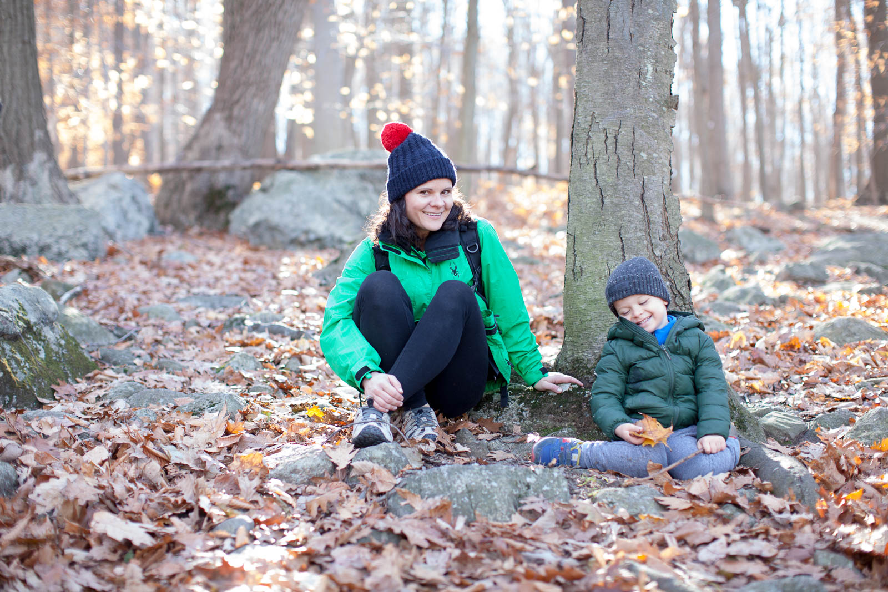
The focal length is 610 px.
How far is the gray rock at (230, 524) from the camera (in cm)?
226.0
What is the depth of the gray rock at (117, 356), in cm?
438.3
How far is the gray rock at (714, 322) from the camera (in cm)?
505.1
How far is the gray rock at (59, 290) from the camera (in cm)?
560.2
